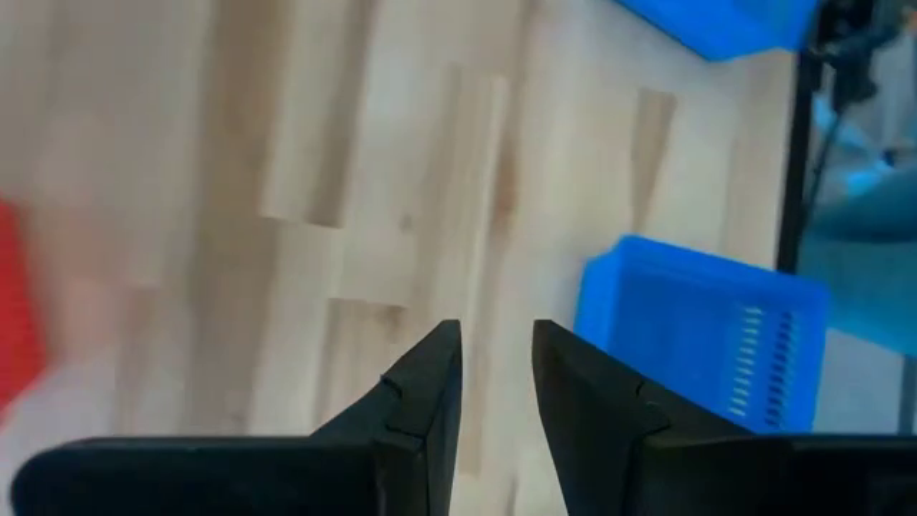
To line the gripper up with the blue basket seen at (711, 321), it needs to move one hundred seventy millimetres to the right.
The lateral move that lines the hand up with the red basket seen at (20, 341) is two hundred twenty-eight millimetres to the left.
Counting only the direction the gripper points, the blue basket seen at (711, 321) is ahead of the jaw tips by two hundred five millimetres.
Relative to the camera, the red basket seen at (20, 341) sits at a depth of two hundred twenty-six millimetres.
